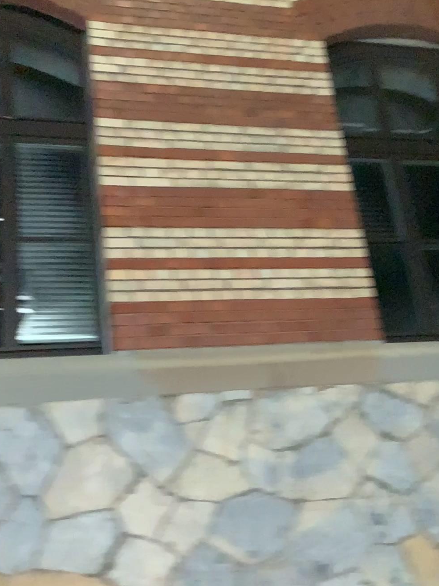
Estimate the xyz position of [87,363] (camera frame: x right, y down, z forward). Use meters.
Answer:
(-0.72, 0.38, 3.93)

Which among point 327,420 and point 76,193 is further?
point 76,193

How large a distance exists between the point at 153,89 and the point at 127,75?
0.67 ft

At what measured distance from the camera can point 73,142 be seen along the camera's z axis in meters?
4.82

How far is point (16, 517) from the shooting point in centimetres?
349

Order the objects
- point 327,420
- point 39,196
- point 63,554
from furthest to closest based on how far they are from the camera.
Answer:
point 39,196 → point 327,420 → point 63,554

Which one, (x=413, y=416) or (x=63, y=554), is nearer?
(x=63, y=554)

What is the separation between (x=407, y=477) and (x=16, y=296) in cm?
254

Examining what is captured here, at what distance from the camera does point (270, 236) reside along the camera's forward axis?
180 inches

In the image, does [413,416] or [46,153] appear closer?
[413,416]

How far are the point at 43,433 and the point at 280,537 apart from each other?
4.41ft

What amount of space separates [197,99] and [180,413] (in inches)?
86.7

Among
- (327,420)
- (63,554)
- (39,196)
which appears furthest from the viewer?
(39,196)

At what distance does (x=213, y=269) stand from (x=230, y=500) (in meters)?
1.39

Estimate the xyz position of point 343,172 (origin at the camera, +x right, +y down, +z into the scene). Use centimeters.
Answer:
(85, -82, 487)

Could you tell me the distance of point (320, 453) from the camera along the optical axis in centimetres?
395

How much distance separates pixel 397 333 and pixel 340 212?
891 mm

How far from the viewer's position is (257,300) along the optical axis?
4.36 meters

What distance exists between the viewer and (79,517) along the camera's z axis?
3555mm

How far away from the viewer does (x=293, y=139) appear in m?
4.90

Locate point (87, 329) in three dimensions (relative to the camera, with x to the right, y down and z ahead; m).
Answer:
(-0.82, 0.23, 4.45)

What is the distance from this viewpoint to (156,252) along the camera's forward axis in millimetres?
4349

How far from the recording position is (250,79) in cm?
501
